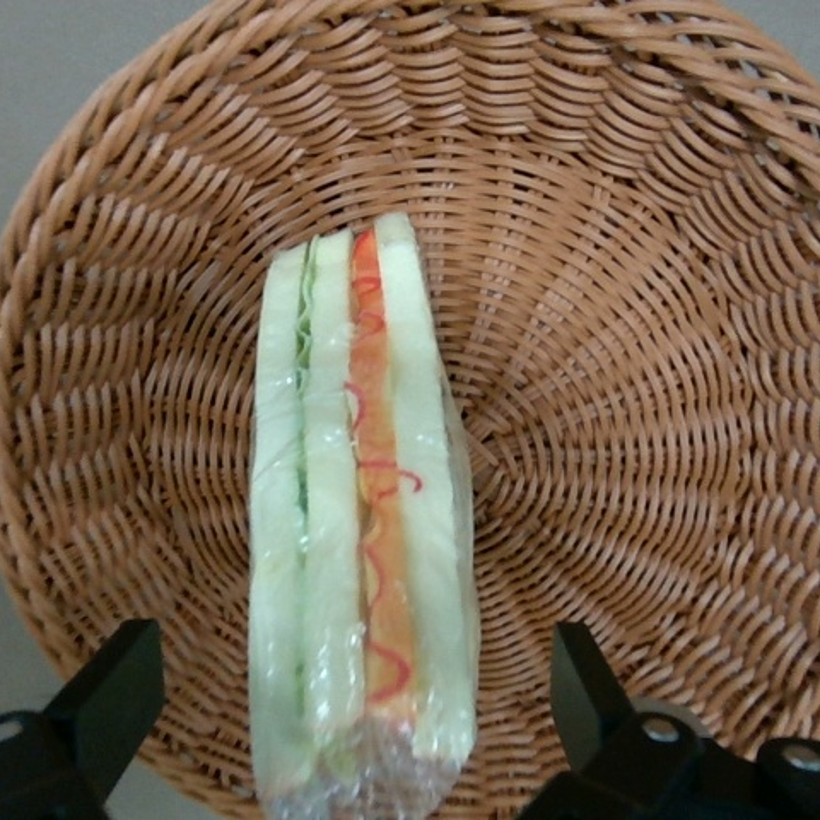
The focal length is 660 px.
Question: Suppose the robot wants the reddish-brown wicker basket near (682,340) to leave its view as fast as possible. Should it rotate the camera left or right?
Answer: left

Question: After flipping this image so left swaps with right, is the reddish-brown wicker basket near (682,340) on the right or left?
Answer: left

